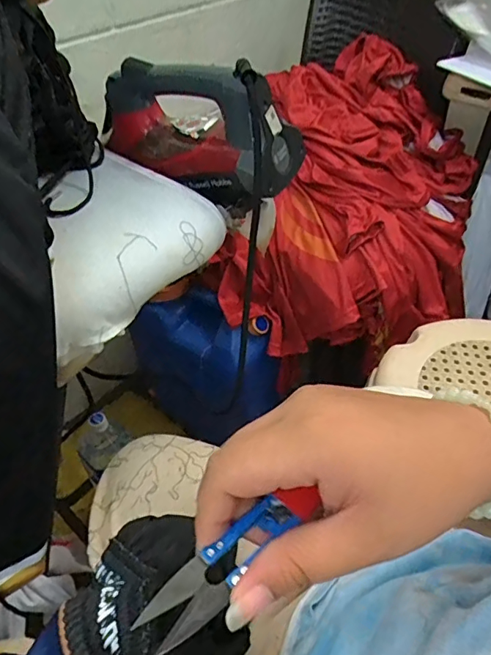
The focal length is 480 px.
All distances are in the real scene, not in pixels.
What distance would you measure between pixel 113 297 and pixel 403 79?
2.738 ft

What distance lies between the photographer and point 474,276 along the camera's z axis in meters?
1.20

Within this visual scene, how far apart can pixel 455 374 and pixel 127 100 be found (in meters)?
0.55

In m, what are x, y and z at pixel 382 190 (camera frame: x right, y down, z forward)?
(0.239, -0.239, 0.841)

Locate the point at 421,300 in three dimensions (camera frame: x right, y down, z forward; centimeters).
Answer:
(32.0, -4.9, 87.8)

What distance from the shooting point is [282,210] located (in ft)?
2.87

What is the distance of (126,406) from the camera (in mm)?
1214

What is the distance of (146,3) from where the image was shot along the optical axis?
2.923ft

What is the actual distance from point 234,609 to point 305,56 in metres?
1.14

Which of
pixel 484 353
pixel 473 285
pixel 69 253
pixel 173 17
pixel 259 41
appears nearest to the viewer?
pixel 69 253

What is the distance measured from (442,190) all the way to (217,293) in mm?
469

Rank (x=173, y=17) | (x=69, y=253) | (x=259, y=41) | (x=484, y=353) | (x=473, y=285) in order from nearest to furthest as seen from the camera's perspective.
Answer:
(x=69, y=253) < (x=484, y=353) < (x=173, y=17) < (x=259, y=41) < (x=473, y=285)

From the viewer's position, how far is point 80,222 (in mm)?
481

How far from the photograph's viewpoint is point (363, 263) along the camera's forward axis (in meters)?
0.82

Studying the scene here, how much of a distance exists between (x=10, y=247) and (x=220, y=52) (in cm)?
90.4

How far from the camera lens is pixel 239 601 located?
0.600ft

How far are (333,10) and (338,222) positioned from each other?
0.53m

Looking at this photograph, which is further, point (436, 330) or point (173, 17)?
point (173, 17)

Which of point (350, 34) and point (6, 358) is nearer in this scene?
point (6, 358)

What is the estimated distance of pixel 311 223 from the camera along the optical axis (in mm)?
848

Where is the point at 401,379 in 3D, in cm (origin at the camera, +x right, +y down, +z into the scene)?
(21.7, 7.3, 66.9)

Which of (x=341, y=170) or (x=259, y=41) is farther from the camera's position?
(x=259, y=41)

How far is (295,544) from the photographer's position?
18.8 cm
